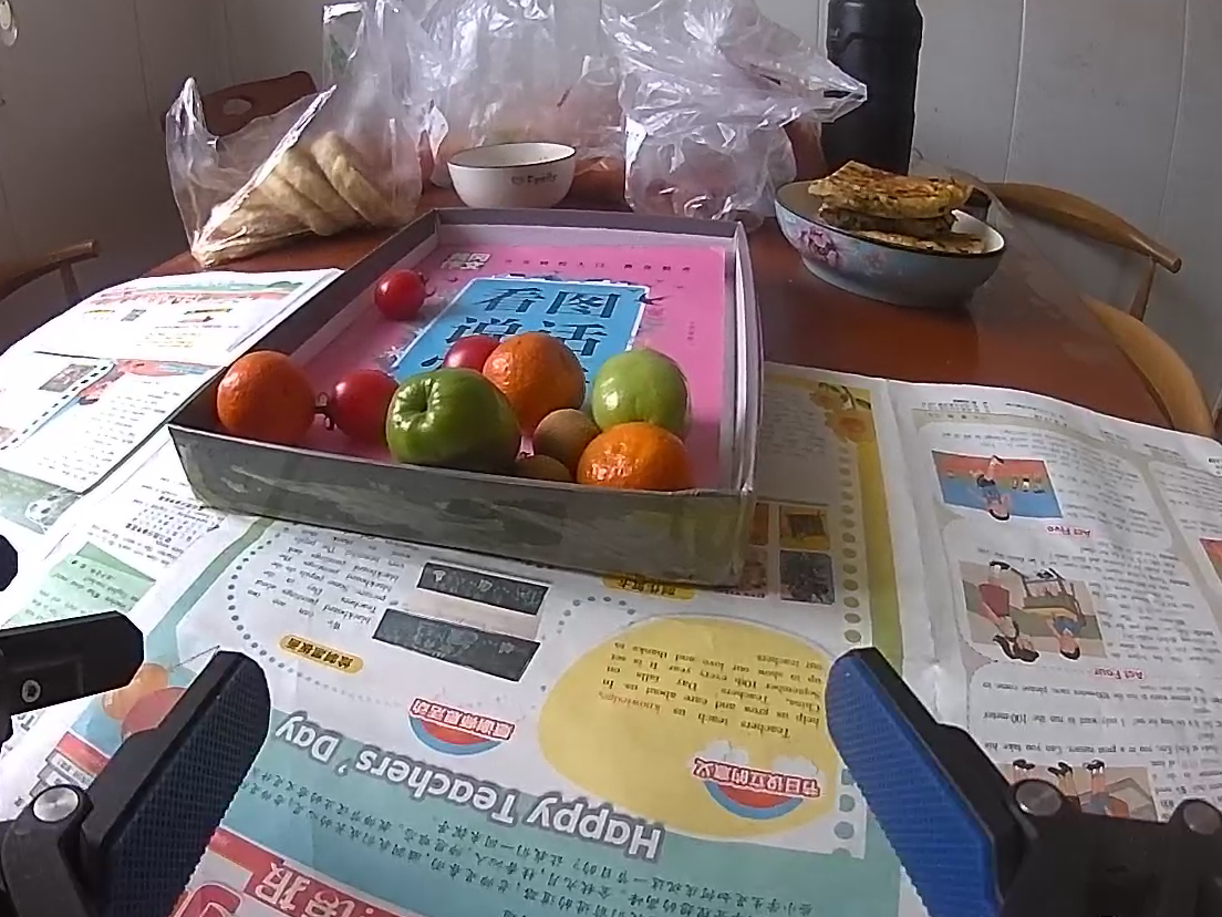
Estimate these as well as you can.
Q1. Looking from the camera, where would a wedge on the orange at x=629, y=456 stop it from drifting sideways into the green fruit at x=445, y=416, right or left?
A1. left

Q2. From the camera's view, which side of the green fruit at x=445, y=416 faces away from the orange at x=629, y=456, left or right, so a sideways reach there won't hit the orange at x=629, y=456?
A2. left

